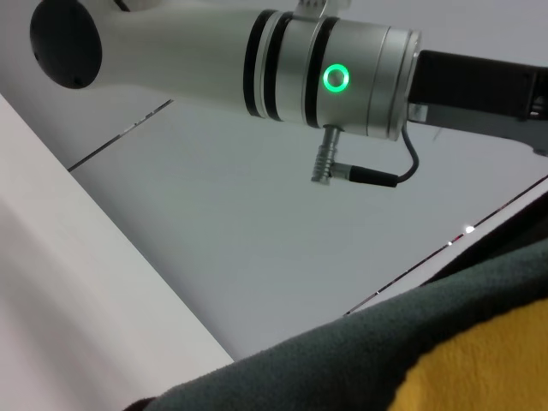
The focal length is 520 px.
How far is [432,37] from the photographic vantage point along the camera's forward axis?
0.665 metres

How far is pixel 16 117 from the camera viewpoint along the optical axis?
21.24 inches

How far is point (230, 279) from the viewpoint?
2.380 feet

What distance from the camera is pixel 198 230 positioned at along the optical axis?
68.8 cm

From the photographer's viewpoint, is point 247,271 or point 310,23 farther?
point 247,271

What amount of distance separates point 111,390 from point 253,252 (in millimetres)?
358

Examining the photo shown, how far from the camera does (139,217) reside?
2.172ft

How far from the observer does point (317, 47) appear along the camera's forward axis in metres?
0.258

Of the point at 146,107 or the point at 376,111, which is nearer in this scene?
the point at 376,111

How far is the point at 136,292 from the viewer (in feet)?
1.794

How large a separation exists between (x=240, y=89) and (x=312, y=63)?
1.76 inches

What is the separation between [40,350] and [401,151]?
0.525m

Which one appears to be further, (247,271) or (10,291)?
(247,271)

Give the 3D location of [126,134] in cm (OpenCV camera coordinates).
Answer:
(-18.3, -8.6, 62.1)

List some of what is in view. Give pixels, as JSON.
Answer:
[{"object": "towel", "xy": [342, 360]}]

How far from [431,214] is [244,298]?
29.8 cm

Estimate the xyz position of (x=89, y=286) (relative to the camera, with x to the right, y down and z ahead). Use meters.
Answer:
(-0.163, 0.068, 0.446)

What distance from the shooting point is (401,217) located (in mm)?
751
